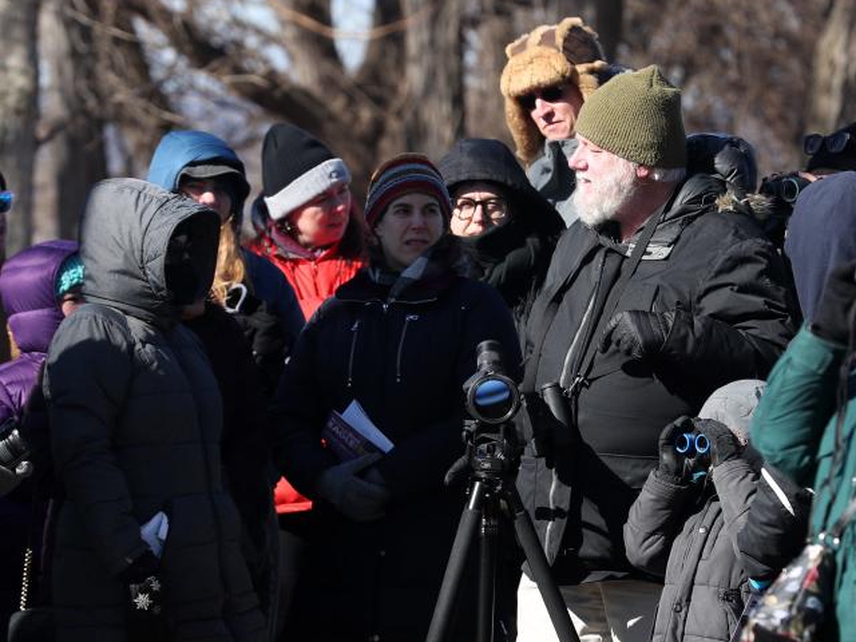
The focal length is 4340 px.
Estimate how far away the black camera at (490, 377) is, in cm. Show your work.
Edges: (493, 340), (493, 425)
Physical span ≈ 19.4 cm
Span in the image = 425 - 340 = 85 px
Depth = focal length · physical span / span in the image = 4340 · 19.4 / 85 = 990.5 cm
